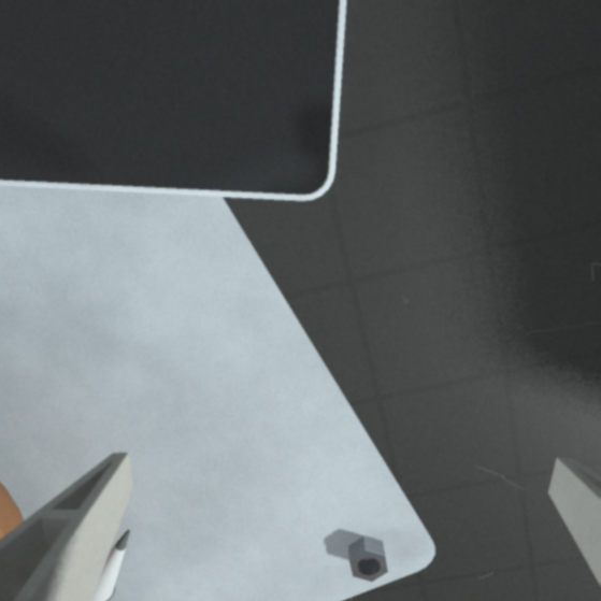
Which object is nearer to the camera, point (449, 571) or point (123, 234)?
point (123, 234)

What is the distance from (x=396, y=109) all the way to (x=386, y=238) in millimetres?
44

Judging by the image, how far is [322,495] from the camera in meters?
0.211

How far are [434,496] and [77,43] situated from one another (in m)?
0.218

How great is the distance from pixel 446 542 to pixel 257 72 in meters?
0.210

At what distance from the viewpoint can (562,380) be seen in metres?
0.189

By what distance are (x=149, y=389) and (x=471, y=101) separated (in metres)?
0.162

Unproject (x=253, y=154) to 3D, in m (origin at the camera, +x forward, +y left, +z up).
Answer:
(0.158, 0.016, 0.048)

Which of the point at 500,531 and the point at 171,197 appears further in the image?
the point at 500,531

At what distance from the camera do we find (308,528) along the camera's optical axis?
0.714 feet

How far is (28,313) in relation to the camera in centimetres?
18.8

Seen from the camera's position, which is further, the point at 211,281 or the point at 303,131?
the point at 211,281

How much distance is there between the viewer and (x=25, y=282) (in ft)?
0.603

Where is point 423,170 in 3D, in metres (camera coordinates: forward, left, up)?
(0.166, -0.042, 0.045)

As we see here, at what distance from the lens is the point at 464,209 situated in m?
0.169

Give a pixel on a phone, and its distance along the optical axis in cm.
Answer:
[171, 96], 15.3 cm

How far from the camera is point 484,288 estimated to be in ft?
0.585

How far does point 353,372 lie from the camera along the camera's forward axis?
192mm

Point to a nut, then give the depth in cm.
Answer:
[371, 564], 21.9 cm
